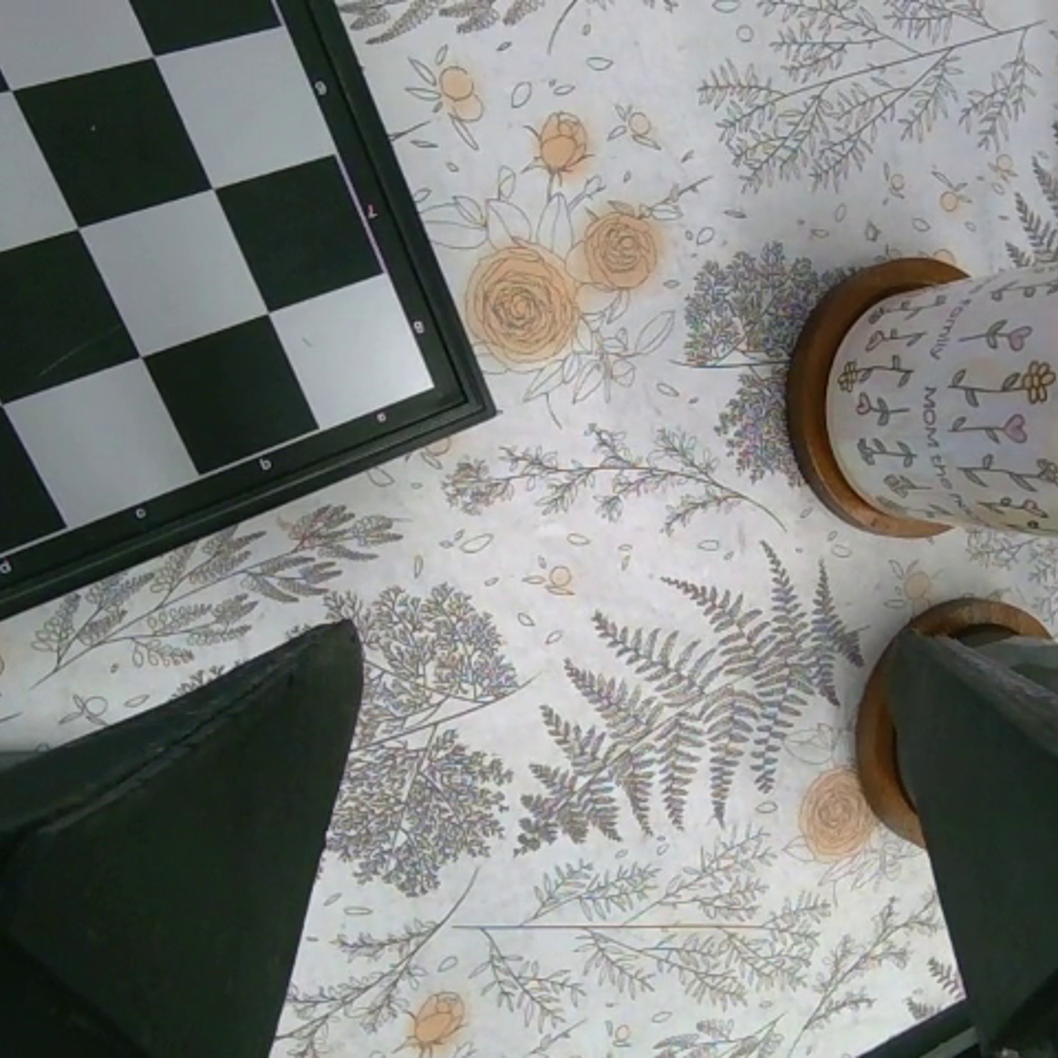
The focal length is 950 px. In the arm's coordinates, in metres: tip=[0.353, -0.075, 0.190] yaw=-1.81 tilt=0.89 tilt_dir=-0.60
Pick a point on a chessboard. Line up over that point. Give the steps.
Chessboard: at (82, 325)
Spot straight below the gripper: (419, 566)
Error right in the image ≈ -0.092 m
Error up in the image ≈ 0.069 m
Image right, in the arm's axes = (cos(yaw), sin(yaw)) = (cos(-1.81), sin(-1.81)) = (-0.237, -0.972)
Image up, in the arm's axes = (-sin(yaw), cos(yaw)) = (0.972, -0.237)
Move = error right × image right + error up × image up = -0.092 × (-0.237, -0.972) + 0.069 × (0.972, -0.237) = (0.089, 0.073) m
Target = tip + move = (0.353, -0.075) + (0.089, 0.073) = (0.442, -0.002) m
Distance to move = √(0.089² + 0.073²) = 0.115 m
Lined up before moving (within 0.02 m)? 0.115 ≥ 0.02, so no
